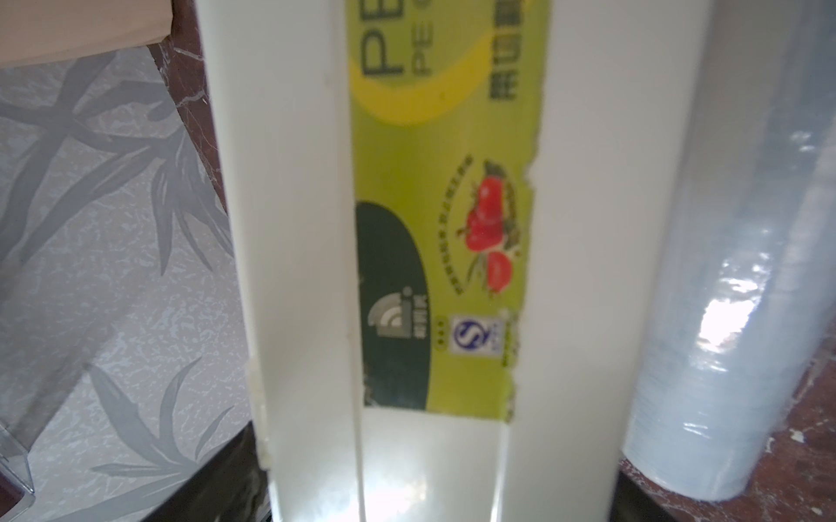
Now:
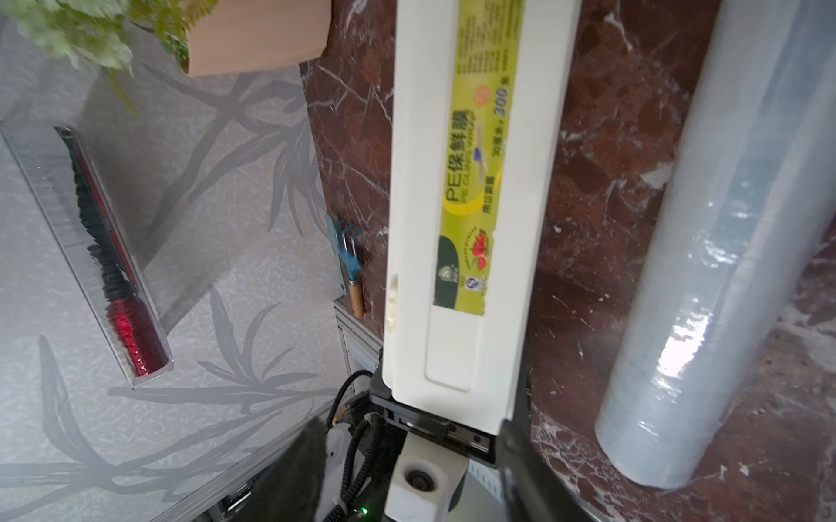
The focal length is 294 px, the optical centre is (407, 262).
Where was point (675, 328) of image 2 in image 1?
[731, 282]
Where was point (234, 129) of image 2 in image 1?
[74, 151]
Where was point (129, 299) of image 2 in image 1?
out of view
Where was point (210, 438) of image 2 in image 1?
out of view
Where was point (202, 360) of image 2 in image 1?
[99, 465]
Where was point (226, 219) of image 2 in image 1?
[92, 272]
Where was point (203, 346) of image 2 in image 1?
[96, 446]
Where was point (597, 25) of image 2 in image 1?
out of view
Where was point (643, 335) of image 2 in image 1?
[671, 304]
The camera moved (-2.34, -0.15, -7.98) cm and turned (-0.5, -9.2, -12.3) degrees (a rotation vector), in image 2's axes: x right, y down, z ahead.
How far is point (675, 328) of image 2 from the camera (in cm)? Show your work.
In image 1: (731, 282)
Lens distortion: small
With the camera's turn undone = (731, 282) rotated by (0.5, 9.2, 12.3) degrees = (843, 374)
Parallax in x = 843 − 675 = 168 px
Pixels from centre = 843 − 407 = 436 px
Depth = (focal length × move right − pixels from centre × move ahead) / parallax = (294 × (-2.34) − 436 × (-7.98)) / 168 = (-687.96 − (-3479.28)) / 168 = 2791.32 / 168 = 16.6 cm
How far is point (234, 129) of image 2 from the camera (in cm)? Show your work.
In image 1: (74, 151)
Lens distortion: small, but non-square pixels can throw off triangulation
Depth by eye ≈ 54.6 cm
